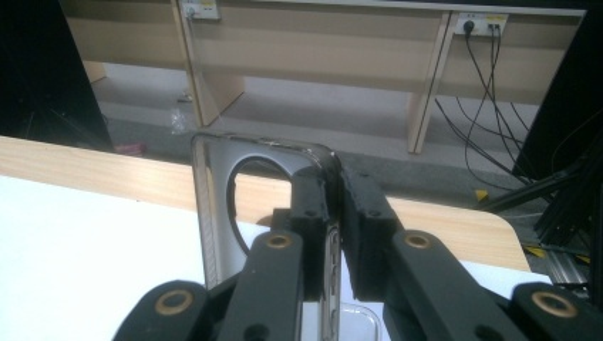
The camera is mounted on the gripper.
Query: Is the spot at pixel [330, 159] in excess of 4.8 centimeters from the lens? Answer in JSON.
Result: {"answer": true}
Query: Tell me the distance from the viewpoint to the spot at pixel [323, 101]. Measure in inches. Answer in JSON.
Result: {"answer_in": 85.2}
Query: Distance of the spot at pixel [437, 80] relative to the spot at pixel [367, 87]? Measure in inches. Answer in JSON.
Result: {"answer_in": 12.3}
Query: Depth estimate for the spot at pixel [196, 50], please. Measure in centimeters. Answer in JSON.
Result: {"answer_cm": 159.9}
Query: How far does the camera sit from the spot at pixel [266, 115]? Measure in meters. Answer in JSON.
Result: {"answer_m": 1.976}
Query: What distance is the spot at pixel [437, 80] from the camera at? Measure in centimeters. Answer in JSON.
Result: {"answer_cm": 137.2}
